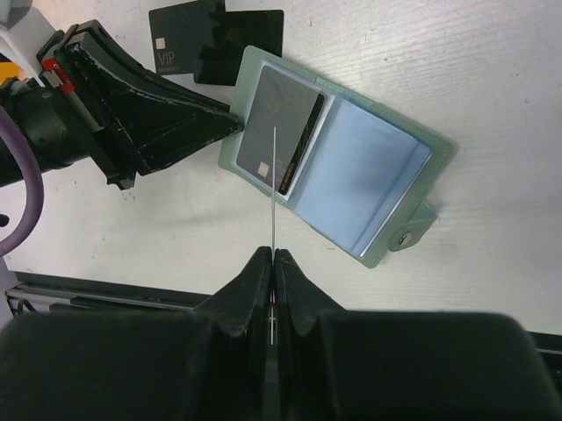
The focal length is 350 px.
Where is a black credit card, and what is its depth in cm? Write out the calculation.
Position in the image: (287, 105)
Endpoints: (257, 178), (296, 79)
Apparent size = sqrt((296 - 257)^2 + (178 - 79)^2) = 106 px
Real size: about 8.1 cm
Distance = focal length * real size / apparent size = 350 * 8.1 / 106 = 26.7 cm
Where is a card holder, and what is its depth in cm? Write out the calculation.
Position in the image: (370, 171)
Endpoints: (298, 215), (360, 95)
Apparent size = sqrt((360 - 298)^2 + (215 - 95)^2) = 135 px
Real size: about 9.8 cm
Distance = focal length * real size / apparent size = 350 * 9.8 / 135 = 25.4 cm
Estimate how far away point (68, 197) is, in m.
0.462
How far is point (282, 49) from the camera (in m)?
0.247
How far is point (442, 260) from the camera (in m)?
0.235
